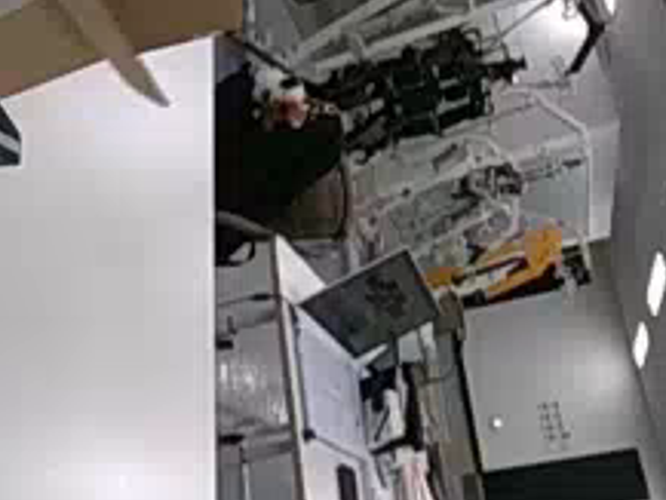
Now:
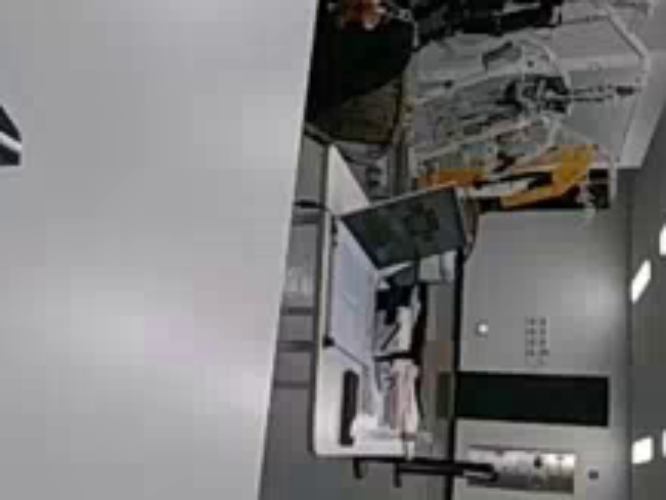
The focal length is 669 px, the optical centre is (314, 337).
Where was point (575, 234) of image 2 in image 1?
[563, 312]
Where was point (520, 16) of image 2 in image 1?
[455, 113]
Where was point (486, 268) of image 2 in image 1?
[486, 365]
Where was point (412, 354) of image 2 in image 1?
[410, 439]
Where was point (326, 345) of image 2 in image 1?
[307, 438]
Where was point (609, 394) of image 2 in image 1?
[642, 465]
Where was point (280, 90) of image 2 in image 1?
[180, 152]
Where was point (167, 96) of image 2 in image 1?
[22, 141]
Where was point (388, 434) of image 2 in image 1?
out of view
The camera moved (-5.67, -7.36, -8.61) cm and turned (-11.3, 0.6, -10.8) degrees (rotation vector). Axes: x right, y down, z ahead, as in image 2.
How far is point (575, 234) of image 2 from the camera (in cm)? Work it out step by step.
Same point in image 1: (563, 312)
Lens distortion: small
Corrected for the turn = (563, 312) rotated by (11.3, -0.6, 10.8) degrees = (573, 226)
Disparity in y = 226 - 234 = -8 px, too small to triangulate
Depth ~ 795.5 cm
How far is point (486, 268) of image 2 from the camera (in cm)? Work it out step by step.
Same point in image 1: (486, 365)
Lens distortion: small
Corrected for the turn = (486, 365) rotated by (11.3, -0.6, 10.8) degrees = (484, 265)
Disparity in y = 265 - 268 = -3 px, too small to triangulate
Depth ~ 818.0 cm
